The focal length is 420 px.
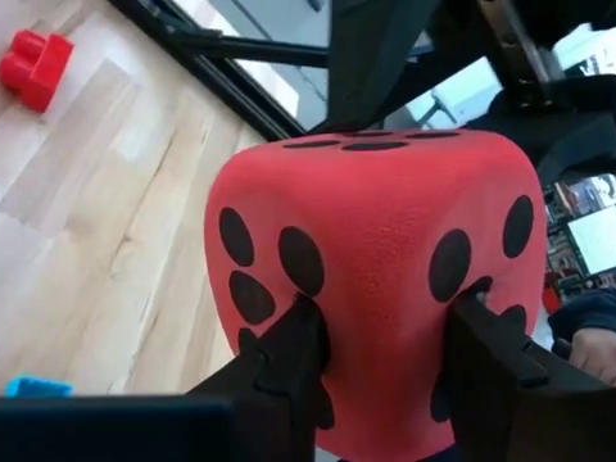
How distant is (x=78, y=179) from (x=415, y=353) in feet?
1.193

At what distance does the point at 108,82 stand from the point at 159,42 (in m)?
0.114

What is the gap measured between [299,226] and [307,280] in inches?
0.48

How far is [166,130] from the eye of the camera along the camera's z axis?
0.470 m

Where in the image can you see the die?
(371, 295)

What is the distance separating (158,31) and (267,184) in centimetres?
50.5

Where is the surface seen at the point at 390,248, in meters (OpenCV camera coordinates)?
(0.015, 0.003, 0.076)

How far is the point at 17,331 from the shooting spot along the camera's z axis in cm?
28.9

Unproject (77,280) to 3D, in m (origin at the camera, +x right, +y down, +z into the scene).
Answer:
(-0.178, 0.038, 0.332)

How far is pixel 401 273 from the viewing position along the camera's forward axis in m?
0.078

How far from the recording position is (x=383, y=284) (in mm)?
77

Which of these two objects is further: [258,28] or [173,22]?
[258,28]

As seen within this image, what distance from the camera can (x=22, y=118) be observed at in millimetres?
351

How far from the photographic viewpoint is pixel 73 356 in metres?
0.308

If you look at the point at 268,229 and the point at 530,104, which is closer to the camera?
the point at 268,229

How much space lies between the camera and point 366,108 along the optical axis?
103 mm

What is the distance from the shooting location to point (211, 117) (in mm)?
541

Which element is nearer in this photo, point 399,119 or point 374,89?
point 374,89
